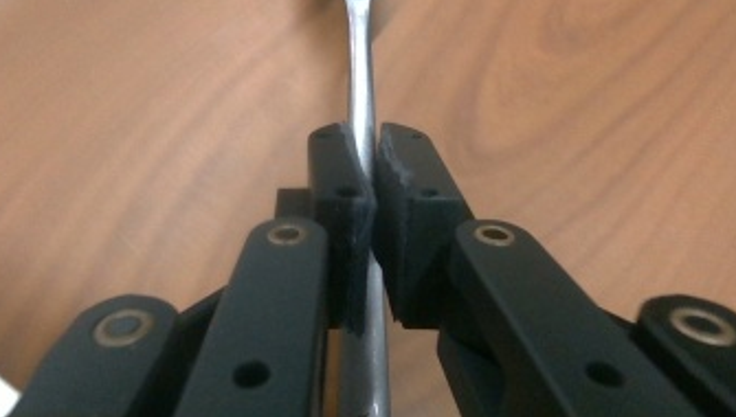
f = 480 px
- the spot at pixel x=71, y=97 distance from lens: 109 mm.
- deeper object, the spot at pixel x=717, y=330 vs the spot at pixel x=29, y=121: The spot at pixel x=29, y=121.
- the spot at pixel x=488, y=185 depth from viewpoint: 134 mm.
